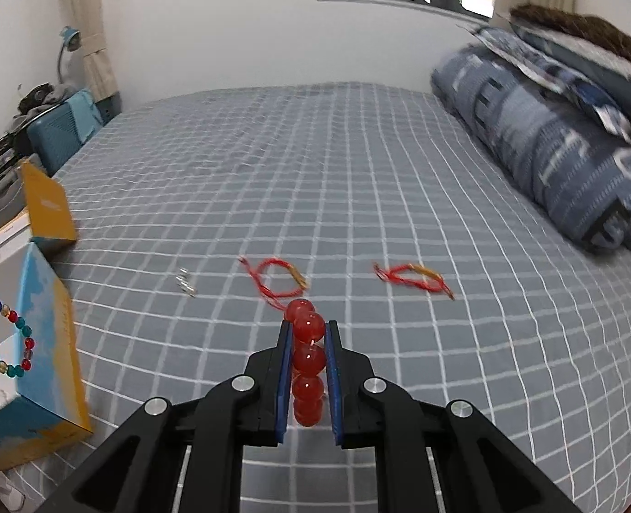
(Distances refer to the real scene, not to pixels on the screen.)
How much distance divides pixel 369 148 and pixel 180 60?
91.3 cm

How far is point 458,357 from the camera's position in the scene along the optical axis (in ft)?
0.85

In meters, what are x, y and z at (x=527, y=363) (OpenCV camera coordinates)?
(0.244, 0.122, 0.238)

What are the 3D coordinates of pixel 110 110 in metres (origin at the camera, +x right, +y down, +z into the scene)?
(-0.989, -0.715, 0.963)

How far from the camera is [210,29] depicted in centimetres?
78.7

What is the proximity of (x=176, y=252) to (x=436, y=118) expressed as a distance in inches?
33.66

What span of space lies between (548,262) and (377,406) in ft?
1.51

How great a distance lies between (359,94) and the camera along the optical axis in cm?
87.6

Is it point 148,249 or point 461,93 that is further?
point 461,93

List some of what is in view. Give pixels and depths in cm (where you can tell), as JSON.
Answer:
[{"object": "bed", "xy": [350, 182], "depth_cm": 53.6}, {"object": "red bead bracelet", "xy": [308, 357]}]

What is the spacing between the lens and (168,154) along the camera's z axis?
0.68m

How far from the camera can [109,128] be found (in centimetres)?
85.8

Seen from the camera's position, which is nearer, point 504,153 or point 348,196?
point 348,196

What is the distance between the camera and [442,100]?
882 millimetres

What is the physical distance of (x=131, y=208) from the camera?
486mm

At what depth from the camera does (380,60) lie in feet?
2.86

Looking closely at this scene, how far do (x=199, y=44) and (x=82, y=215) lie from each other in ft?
2.76

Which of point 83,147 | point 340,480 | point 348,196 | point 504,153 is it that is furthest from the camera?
point 83,147
